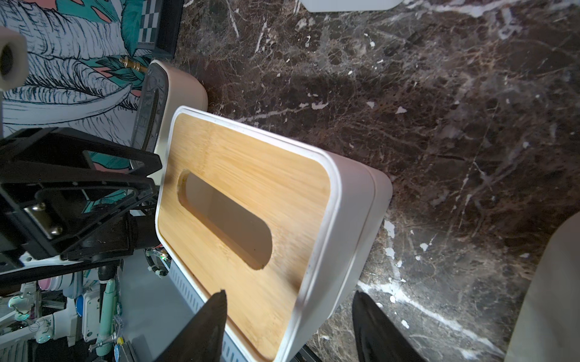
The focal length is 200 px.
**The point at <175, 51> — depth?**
Close to 449 mm.

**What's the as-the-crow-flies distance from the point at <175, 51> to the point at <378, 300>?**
I'd say 567 mm.

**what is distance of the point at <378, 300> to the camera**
It's roughly 191 mm from the lens.

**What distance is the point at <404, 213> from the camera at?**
Its depth is about 179 mm.

